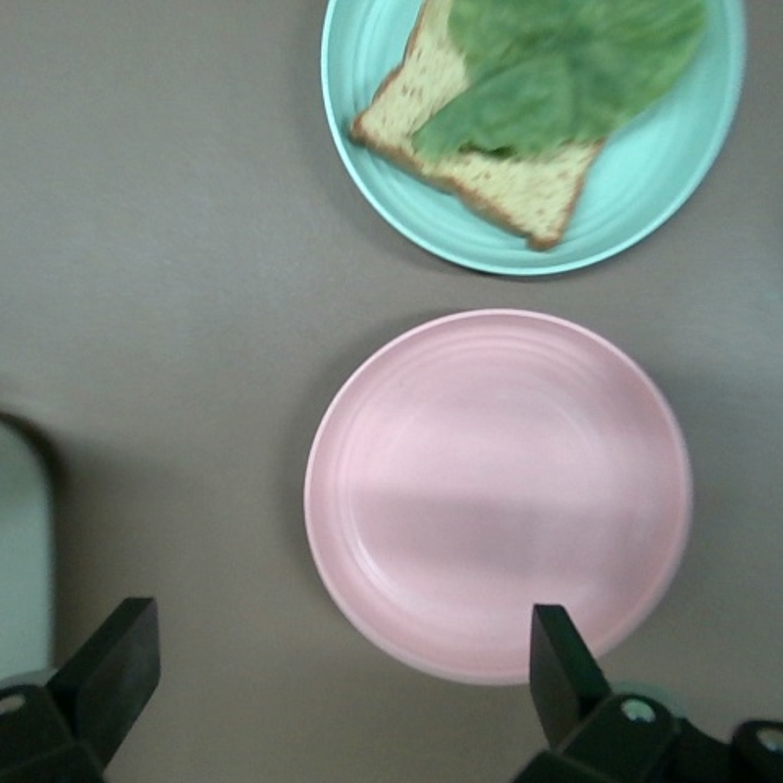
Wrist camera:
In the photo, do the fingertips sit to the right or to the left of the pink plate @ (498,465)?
Left
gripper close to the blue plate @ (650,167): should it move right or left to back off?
Left
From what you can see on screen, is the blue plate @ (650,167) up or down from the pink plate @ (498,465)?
Up
